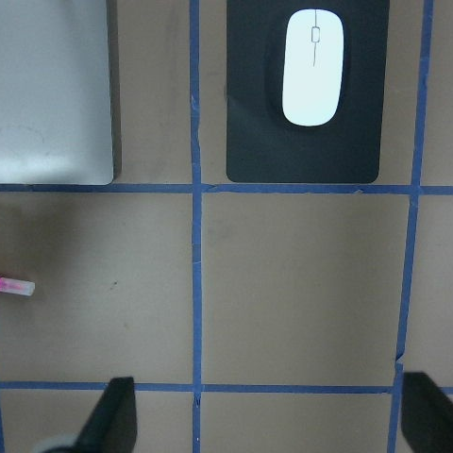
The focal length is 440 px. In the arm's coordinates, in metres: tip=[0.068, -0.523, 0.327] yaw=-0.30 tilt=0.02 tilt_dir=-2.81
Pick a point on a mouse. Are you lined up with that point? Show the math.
Mouse: pixel (313, 56)
Spot straight below the gripper: (249, 241)
Offset right in the picture ≈ 0.067 m
Offset up in the picture ≈ 0.190 m
Picture right, in the arm's axes = (cos(yaw), sin(yaw)) = (cos(-0.30), sin(-0.30)) = (0.955, -0.296)
Picture up, in the arm's axes = (-sin(yaw), cos(yaw)) = (0.296, 0.955)
Move = offset right * picture right + offset up * picture up = 0.067 * (0.955, -0.296) + 0.190 * (0.296, 0.955) = (0.120, 0.162) m
New position = tip + move = (0.068, -0.523) + (0.120, 0.162) = (0.188, -0.361) m
Distance to move = sqrt(0.120^2 + 0.162^2) = 0.202 m
Lined up (within 0.02 m)? 0.202 >= 0.02, so no
